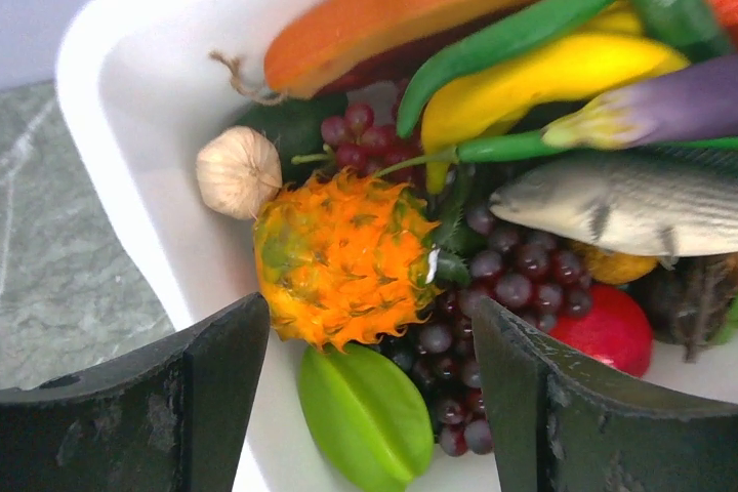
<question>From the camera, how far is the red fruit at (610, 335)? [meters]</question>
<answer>0.254 meters</answer>
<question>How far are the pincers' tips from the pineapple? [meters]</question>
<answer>0.078 meters</answer>
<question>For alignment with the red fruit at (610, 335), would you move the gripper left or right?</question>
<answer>right</answer>
